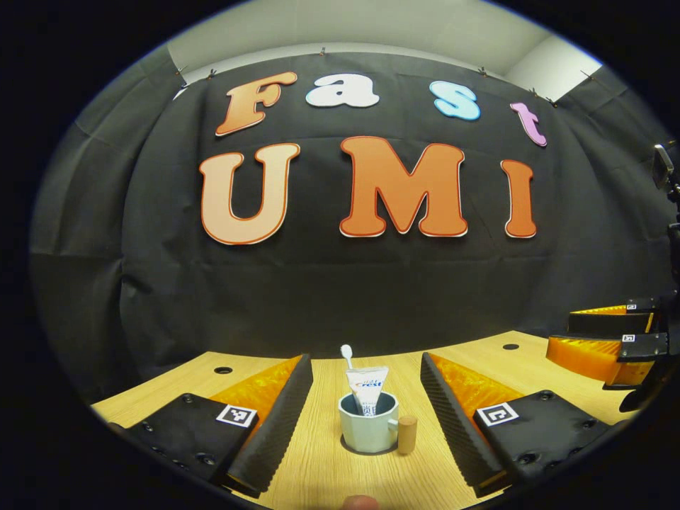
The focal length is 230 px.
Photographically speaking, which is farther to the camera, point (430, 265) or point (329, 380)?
point (430, 265)

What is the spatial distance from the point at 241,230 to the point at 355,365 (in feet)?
1.813

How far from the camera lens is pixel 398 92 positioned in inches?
22.72

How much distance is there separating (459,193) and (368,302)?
0.459 metres

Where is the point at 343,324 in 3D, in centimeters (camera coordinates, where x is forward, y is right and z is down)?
(62.0, 0.8, 22.7)

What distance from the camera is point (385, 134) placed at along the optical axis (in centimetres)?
57.7

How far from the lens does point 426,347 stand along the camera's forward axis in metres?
0.629

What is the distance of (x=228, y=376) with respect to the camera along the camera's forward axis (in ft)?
1.609

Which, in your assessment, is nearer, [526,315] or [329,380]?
[329,380]

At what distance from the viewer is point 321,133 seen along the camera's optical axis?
1.904ft

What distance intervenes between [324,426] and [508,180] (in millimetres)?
950

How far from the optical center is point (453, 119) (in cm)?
56.9

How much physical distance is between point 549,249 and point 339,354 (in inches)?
35.63

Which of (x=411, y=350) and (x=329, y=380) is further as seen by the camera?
(x=411, y=350)

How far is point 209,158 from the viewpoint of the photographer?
591mm

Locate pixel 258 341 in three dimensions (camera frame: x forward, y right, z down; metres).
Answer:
(0.618, -0.262, 0.302)

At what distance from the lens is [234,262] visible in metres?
0.599
